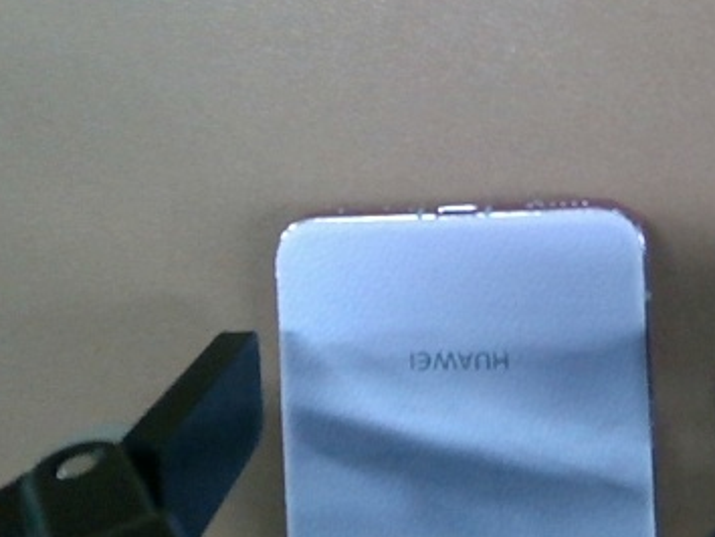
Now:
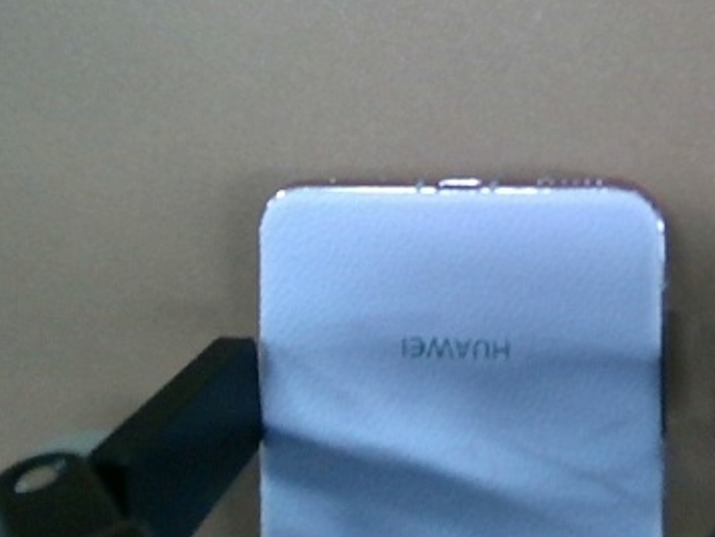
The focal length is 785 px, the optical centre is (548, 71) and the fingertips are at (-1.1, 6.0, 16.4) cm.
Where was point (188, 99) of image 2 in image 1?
[200, 153]
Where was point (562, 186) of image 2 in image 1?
[551, 208]
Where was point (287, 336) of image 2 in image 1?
[305, 354]
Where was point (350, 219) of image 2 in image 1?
[358, 246]
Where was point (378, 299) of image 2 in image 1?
[387, 319]
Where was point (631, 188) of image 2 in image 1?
[613, 207]
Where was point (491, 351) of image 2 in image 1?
[491, 362]
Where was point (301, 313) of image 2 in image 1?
[317, 334]
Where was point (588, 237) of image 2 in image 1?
[576, 254]
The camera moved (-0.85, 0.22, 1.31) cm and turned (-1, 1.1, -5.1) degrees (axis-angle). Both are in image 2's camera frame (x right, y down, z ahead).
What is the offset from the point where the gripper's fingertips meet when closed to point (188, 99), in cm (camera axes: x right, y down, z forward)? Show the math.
In image 1: (200, 153)
Lens distortion: small
Without the rotation = (200, 153) rotated by (1, -1.1, 5.1) degrees = (177, 108)
Disparity in x = 177 − 188 = -11 px
Pixels from centre = 177 − 548 = -371 px
Depth = (focal length × move right − pixels from centre × move ahead) / disparity = (785 × (-0.85) − (-371) × 1.31) / (-11) = (-667.25 − (-486.01)) / (-11) = -181.24 / (-11) = 16.5 cm
Right of the camera = (x − centre x) × depth / focal length = (188 − 548) × 16.5 / 785 = -7.6 cm
Down from the camera = (y − centre y) × depth / focal length = (99 − 71) × 16.5 / 785 = 0.6 cm
Offset = (right, down, depth) − fingertips = (-7.6, 0.6, 16.5) − (-1.1, 6.0, 16.4) = (-6.5, -5.4, 0.1) cm
Between the fingers? no
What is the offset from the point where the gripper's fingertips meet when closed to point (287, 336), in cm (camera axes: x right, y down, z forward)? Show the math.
In image 1: (305, 354)
Lens distortion: small
Without the rotation = (305, 354) rotated by (1, -1.1, 5.1) degrees = (266, 317)
Disparity in x = 266 − 287 = -21 px
Pixels from centre = 266 − 548 = -282 px
Depth = (focal length × move right − pixels from centre × move ahead) / disparity = (785 × (-0.85) − (-282) × 1.31) / (-21) = (-667.25 − (-369.42)) / (-21) = -297.83 / (-21) = 14.2 cm
Right of the camera = (x − centre x) × depth / focal length = (287 − 548) × 14.2 / 785 = -4.7 cm
Down from the camera = (y − centre y) × depth / focal length = (336 − 71) × 14.2 / 785 = 4.8 cm
Offset = (right, down, depth) − fingertips = (-4.7, 4.8, 14.2) − (-1.1, 6.0, 16.4) = (-3.6, -1.2, -2.2) cm
Between the fingers? maybe
